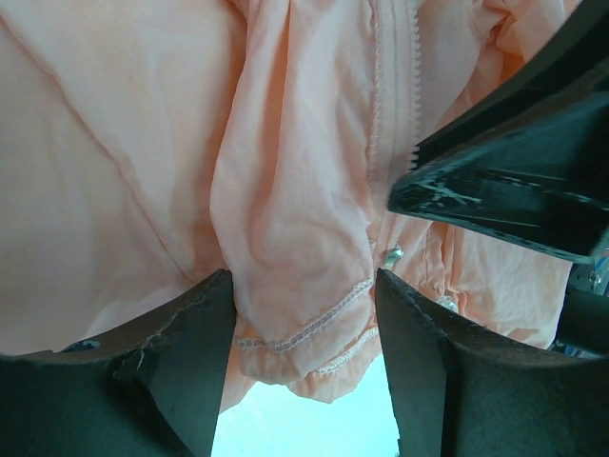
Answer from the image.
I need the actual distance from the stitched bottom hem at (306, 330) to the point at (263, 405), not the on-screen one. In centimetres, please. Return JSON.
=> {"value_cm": 7.6}
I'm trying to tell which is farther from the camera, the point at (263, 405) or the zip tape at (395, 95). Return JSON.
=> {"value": "point at (263, 405)"}
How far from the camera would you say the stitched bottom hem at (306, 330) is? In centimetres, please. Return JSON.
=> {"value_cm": 15.1}
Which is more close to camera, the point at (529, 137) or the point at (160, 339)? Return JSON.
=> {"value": "point at (160, 339)"}
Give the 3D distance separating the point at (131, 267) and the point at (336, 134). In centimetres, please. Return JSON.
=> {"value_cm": 9.9}
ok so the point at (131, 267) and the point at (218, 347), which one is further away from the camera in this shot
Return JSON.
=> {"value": "point at (131, 267)"}
